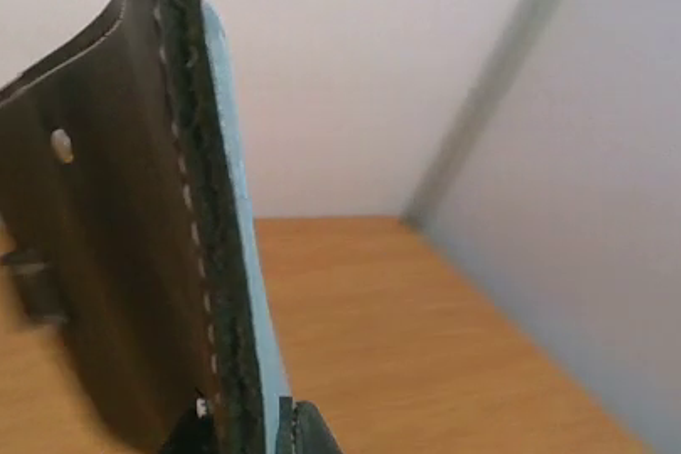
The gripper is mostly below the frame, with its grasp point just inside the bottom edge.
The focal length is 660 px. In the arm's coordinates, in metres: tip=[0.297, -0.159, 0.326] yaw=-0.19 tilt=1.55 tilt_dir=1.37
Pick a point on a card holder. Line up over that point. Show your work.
Card holder: pixel (194, 229)
Going straight down, the gripper lands: below the image
Gap right in the image ≈ -0.019 m
Gap up in the image ≈ -0.011 m (measured parallel to the ground, though from here the point appears above the landing spot)
Image right, in the arm's axes = (cos(yaw), sin(yaw)) = (cos(-0.19), sin(-0.19)) = (0.982, -0.189)
Image up, in the arm's axes = (-sin(yaw), cos(yaw)) = (0.189, 0.982)
Move = gap right * image right + gap up * image up = -0.019 * (0.982, -0.189) + (-0.011) * (0.189, 0.982) = (-0.021, -0.007) m
Target = tip + move = (0.297, -0.159) + (-0.021, -0.007) = (0.276, -0.166) m
Length of the move = sqrt((-0.021)^2 + (-0.007)^2) = 0.022 m
Lined up before moving (within 0.02 m)? 0.022 >= 0.02, so no
